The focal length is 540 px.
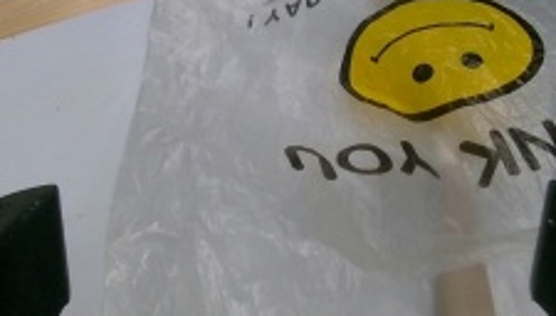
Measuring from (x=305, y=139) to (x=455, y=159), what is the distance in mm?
83

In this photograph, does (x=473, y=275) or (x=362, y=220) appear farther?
(x=362, y=220)

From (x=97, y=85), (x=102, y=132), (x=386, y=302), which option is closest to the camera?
(x=386, y=302)

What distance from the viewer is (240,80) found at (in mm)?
340

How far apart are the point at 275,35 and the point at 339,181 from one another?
5.13 inches

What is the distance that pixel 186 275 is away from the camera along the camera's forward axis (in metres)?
0.24

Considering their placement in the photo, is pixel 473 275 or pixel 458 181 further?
pixel 458 181

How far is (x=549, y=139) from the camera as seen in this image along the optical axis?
310mm

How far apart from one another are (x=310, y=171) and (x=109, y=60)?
15.9 centimetres

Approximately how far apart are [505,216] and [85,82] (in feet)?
0.83

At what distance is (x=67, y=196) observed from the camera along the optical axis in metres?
0.27

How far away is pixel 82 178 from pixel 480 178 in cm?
21.1

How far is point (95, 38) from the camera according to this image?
367 mm

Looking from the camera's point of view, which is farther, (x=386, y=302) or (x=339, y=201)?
(x=339, y=201)

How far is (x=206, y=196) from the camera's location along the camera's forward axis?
0.27 metres

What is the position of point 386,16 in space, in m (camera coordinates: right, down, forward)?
(0.071, -0.093, 0.361)

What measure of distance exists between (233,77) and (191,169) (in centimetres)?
8.2

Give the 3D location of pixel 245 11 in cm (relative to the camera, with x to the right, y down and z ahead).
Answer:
(-2.4, -10.7, 39.2)

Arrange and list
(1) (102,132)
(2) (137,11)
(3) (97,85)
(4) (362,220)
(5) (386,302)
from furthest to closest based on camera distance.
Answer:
(2) (137,11) → (3) (97,85) → (1) (102,132) → (4) (362,220) → (5) (386,302)

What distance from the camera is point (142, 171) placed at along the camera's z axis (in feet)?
0.93

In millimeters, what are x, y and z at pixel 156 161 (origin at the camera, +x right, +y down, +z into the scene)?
(-66, 2, 288)

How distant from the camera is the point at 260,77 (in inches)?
13.48

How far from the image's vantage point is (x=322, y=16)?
37.2 centimetres
